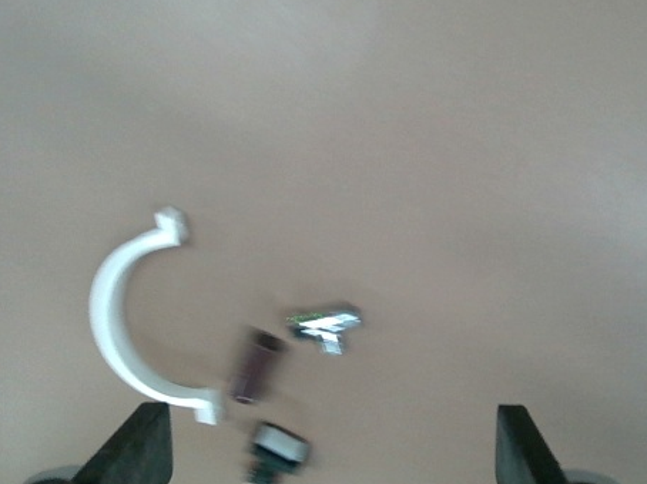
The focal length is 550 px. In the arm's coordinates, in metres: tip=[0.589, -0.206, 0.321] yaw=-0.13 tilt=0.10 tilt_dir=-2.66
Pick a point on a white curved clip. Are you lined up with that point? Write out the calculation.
White curved clip: pixel (109, 288)
Going straight down, the gripper lands at: (388, 242)
Offset right in the image: about -0.253 m
Offset up in the image: about -0.037 m
Image right, in the arm's axes = (cos(yaw), sin(yaw)) = (cos(-0.13), sin(-0.13)) = (0.992, -0.130)
Image up, in the arm's axes = (-sin(yaw), cos(yaw)) = (0.130, 0.992)
Move = offset right * image right + offset up * image up = -0.253 * (0.992, -0.130) + (-0.037) * (0.130, 0.992) = (-0.256, -0.004) m
Target = tip + move = (0.589, -0.206) + (-0.256, -0.004) = (0.333, -0.210) m
Distance to move = sqrt((-0.256)^2 + (-0.004)^2) = 0.256 m
Lined up (within 0.02 m)? 0.256 >= 0.02, so no
